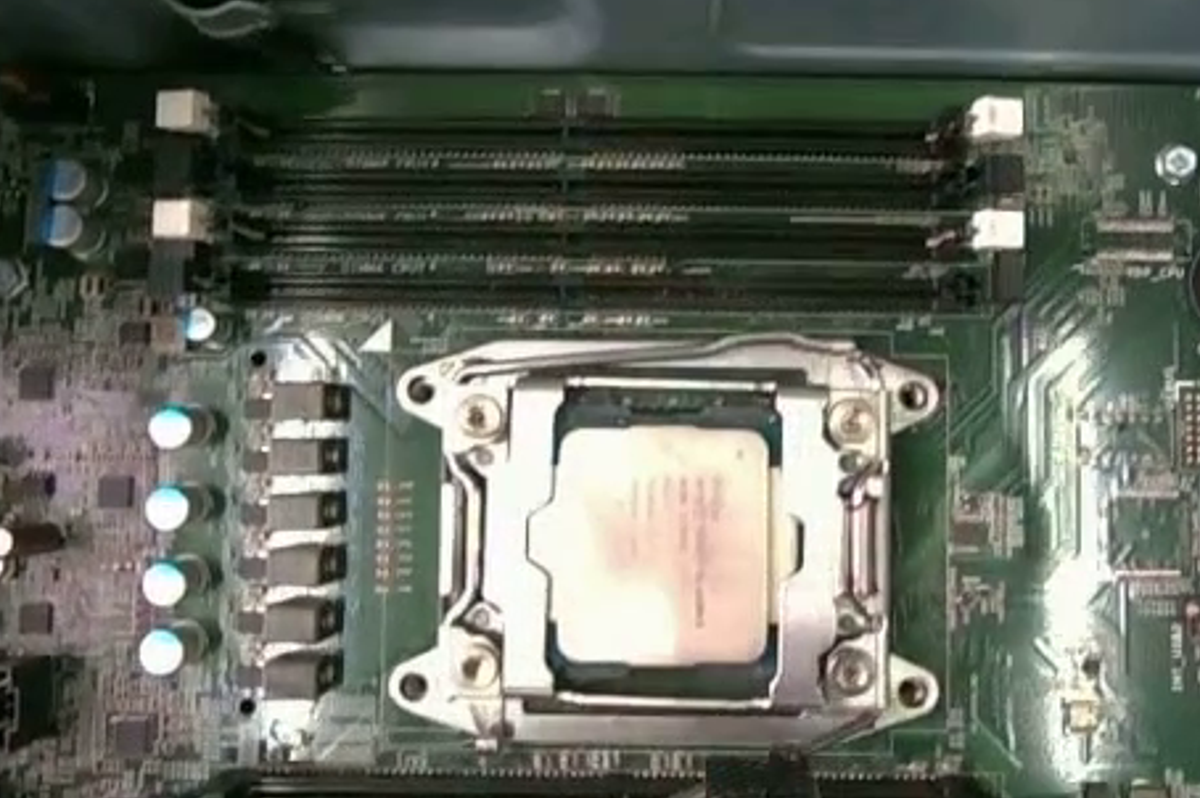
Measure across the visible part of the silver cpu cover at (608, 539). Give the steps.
True size ≈ 8.3 cm
Opposite edges: (443, 538), (890, 542)
Apparent size = √((890 − 443)² + (542 − 538)²) = 447 px
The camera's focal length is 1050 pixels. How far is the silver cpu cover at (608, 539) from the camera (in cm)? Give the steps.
Distance = focal length × true size ÷ apparent size = 1050 × 8.3 ÷ 447 = 19.5 cm
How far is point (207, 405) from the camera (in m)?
0.201
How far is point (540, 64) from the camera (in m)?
0.204
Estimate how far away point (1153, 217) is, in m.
0.204
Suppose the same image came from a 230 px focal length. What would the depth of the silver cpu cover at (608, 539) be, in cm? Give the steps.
Distance = focal length × true size ÷ apparent size = 230 × 8.3 ÷ 447 = 4.3 cm
